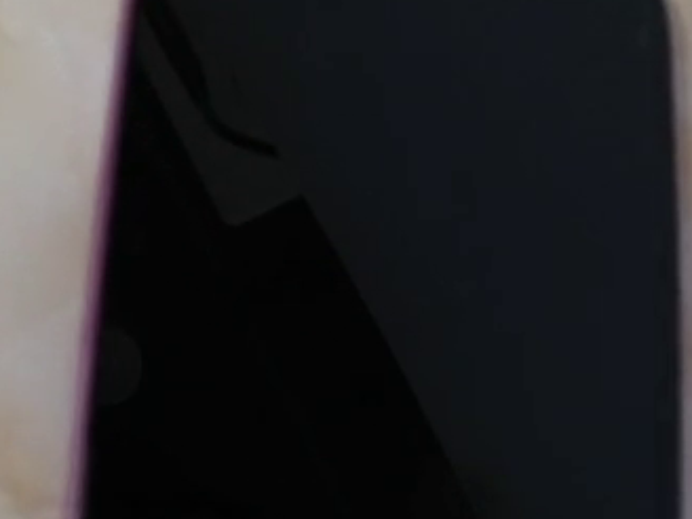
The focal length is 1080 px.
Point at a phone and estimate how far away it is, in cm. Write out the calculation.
Pixel: (382, 509)
Endpoints: (94, 333), (678, 356)
Size in pixels = sqrt((678 - 94)**2 + (356 - 333)**2) = 584 px
Real size ~ 6.9 cm
Depth = focal length * real size / size in pixels = 1080 * 6.9 / 584 = 12.8 cm
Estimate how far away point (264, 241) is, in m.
0.122
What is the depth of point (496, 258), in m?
0.125
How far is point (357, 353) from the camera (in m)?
0.121
